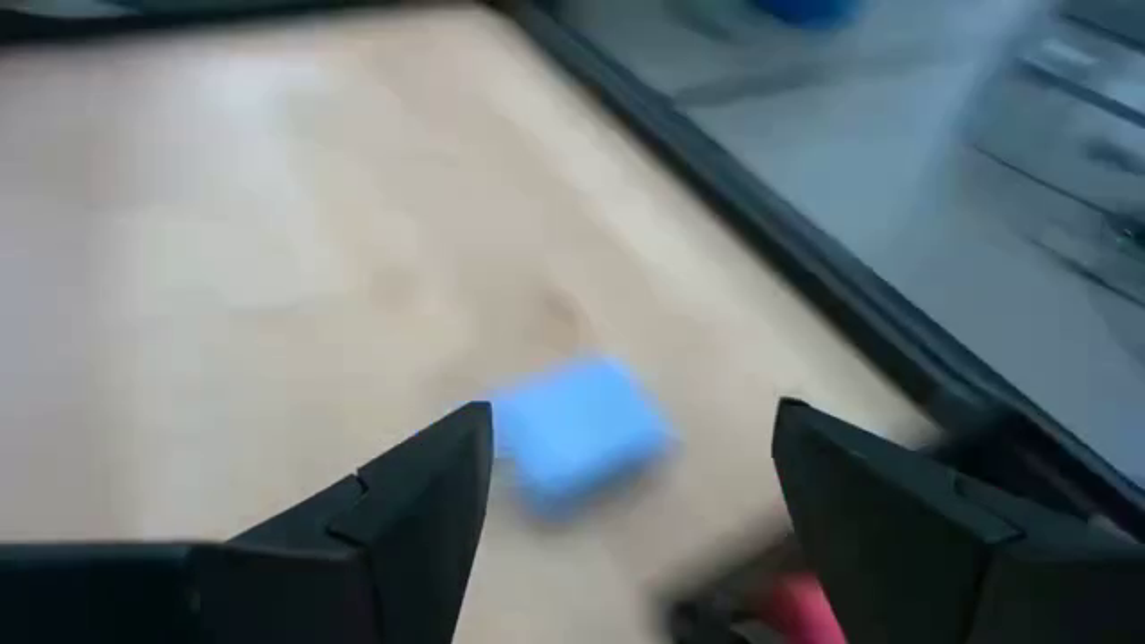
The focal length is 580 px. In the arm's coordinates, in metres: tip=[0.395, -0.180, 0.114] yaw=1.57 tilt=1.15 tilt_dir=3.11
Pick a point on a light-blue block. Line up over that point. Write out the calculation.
Light-blue block: at (576, 430)
Spot straight below the gripper: (584, 620)
Gap right in the picture ~ -0.005 m
Gap up in the picture ~ 0.052 m
Picture right, in the arm's axes = (cos(yaw), sin(yaw)) = (cos(1.57), sin(1.57)) = (0.001, 1.000)
Picture up, in the arm's axes = (-sin(yaw), cos(yaw)) = (-1.000, 0.001)
Move = gap right * picture right + gap up * picture up = -0.005 * (0.001, 1.000) + 0.052 * (-1.000, 0.001) = (-0.052, -0.005) m
Target = tip + move = (0.395, -0.180) + (-0.052, -0.005) = (0.343, -0.185) m
Length of the move = sqrt((-0.052)**2 + (-0.005)**2) = 0.052 m
Lined up before the move (within 0.02 m)? 0.052 >= 0.02, so no
